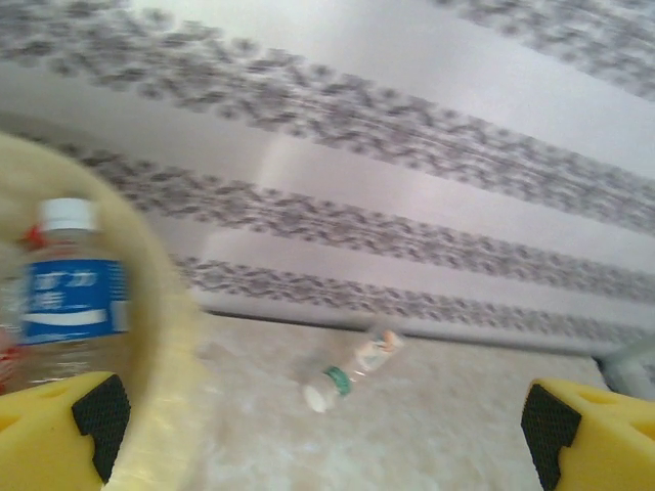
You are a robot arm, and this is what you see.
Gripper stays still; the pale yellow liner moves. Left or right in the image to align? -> right
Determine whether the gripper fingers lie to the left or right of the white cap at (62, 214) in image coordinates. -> right
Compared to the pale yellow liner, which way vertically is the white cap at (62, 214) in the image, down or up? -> up
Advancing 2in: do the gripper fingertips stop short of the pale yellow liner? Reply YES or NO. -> YES
